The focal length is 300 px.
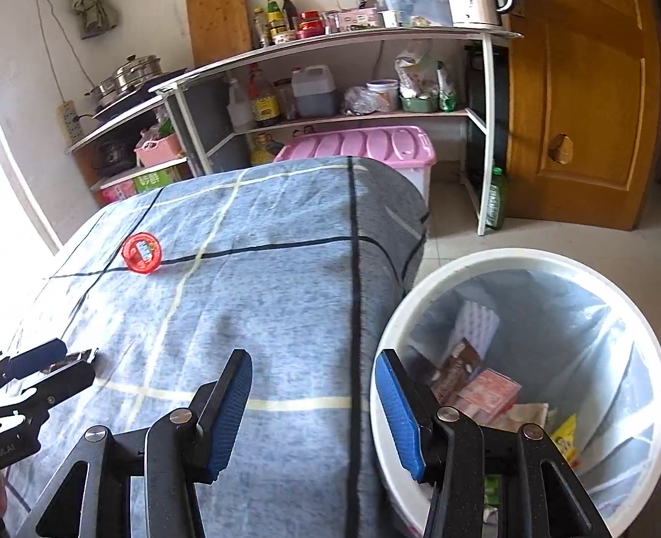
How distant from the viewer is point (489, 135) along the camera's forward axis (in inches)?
30.35

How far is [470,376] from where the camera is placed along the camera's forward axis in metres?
0.198

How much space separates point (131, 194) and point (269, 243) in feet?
4.350

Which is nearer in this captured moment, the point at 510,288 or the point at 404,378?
the point at 404,378

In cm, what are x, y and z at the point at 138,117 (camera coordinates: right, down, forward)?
(-82.5, -68.3, 100.5)

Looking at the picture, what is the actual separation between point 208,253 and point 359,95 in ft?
3.268

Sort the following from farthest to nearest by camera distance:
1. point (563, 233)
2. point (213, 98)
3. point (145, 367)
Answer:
1. point (213, 98)
2. point (563, 233)
3. point (145, 367)

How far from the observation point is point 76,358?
205mm

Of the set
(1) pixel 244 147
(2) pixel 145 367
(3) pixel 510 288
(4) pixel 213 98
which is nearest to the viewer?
(2) pixel 145 367

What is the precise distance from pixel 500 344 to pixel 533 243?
3.064 ft

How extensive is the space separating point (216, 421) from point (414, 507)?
10.8 cm

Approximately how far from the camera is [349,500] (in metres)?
0.117

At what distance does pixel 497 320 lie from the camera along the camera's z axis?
21.8 centimetres

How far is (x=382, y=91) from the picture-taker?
989 millimetres

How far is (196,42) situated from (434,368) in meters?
1.517

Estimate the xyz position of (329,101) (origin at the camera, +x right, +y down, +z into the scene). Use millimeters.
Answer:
(5, -657, 1052)

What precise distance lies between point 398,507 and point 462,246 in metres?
1.006

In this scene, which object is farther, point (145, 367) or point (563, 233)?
point (563, 233)

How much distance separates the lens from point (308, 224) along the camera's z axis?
29.7 centimetres

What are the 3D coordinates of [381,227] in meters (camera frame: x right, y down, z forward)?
(0.054, -0.043, 0.311)

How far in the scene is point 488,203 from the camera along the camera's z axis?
0.938 m

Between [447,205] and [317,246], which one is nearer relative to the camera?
[317,246]

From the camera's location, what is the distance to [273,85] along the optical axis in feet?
3.527
